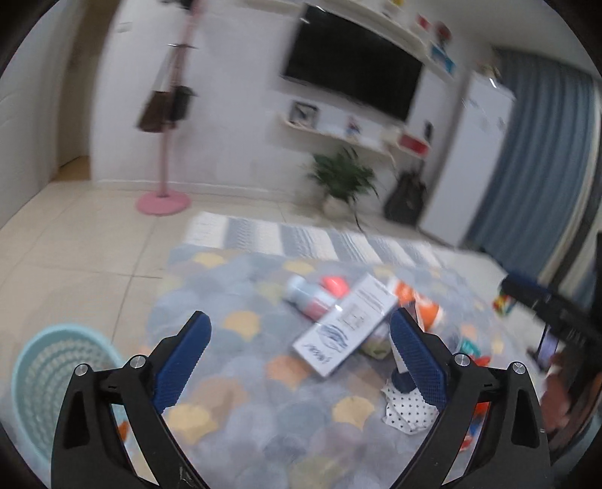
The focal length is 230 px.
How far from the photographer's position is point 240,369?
0.226m

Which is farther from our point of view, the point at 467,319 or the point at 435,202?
the point at 435,202

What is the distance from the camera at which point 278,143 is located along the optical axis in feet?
4.936

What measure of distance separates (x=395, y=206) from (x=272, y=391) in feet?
6.631

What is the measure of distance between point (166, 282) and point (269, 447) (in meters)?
0.258

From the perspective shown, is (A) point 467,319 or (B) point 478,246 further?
(B) point 478,246

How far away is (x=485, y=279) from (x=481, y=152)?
1500 millimetres

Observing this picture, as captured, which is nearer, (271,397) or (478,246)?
(271,397)

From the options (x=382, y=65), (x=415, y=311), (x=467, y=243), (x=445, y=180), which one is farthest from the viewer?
(x=467, y=243)

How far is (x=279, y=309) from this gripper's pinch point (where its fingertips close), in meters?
0.199

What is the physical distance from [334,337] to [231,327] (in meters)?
0.128

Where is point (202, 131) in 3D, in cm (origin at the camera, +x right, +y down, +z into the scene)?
(-66.0, -77.9, 130.3)

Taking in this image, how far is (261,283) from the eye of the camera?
1.164 feet

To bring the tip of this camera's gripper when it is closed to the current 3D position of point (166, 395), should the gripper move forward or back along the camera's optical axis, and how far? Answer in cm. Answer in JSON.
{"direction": "back", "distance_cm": 7.3}

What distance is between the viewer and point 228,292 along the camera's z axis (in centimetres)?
31.9

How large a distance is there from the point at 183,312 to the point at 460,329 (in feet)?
1.632

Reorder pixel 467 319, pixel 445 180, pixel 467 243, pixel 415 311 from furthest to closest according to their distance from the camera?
pixel 467 243 → pixel 445 180 → pixel 467 319 → pixel 415 311

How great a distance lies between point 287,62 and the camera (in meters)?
1.122

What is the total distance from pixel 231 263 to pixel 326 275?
0.558 feet

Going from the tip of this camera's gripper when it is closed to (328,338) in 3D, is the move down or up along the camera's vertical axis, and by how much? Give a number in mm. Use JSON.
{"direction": "down", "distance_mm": 65}

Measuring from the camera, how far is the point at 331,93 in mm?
1369

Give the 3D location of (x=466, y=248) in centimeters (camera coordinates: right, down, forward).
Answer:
(164.7, 0.2, 189.2)

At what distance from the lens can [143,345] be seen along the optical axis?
0.678 ft

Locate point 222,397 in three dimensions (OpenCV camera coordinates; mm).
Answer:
(-81, 152, 192)

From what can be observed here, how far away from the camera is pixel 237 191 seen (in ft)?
5.284

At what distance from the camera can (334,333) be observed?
244 mm

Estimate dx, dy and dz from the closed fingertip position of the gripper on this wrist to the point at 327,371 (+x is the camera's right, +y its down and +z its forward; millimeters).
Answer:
(28, 96, 91)
